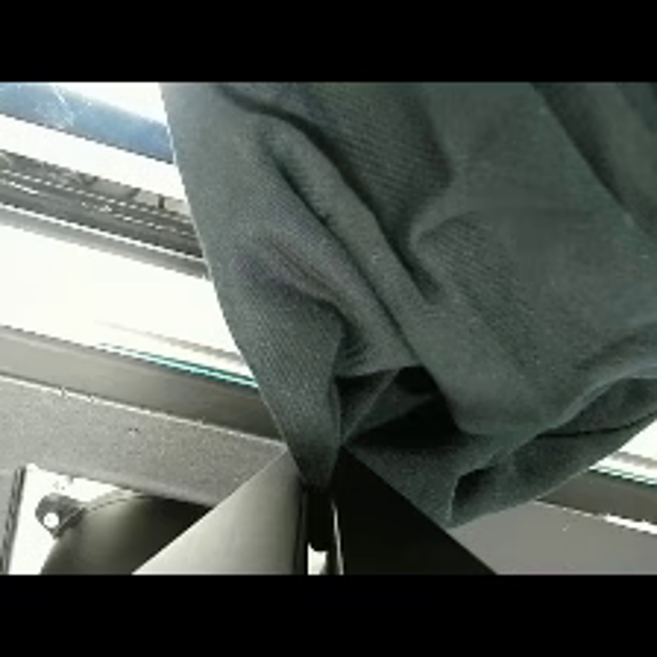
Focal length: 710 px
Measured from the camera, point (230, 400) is 26 cm away.
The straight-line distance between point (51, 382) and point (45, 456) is 3 cm.
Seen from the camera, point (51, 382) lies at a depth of 25 cm.
